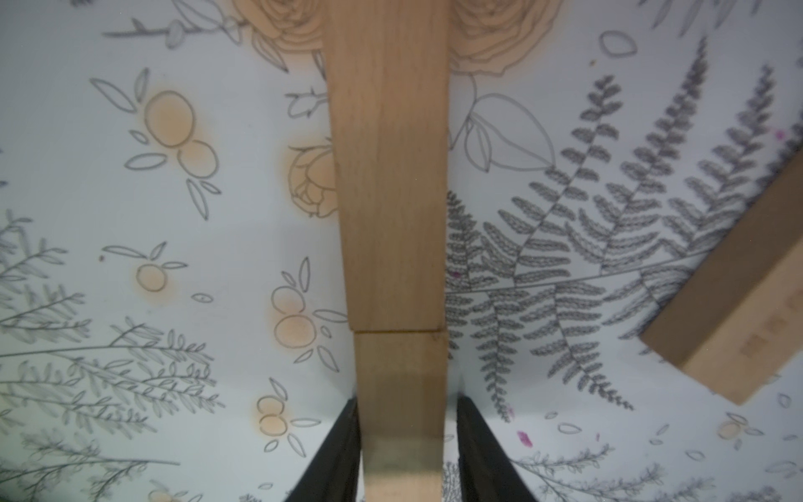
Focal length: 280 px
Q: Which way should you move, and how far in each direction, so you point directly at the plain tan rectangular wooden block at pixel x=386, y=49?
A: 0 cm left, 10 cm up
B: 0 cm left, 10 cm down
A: A
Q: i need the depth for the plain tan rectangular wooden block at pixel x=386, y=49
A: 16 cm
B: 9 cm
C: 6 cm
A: C
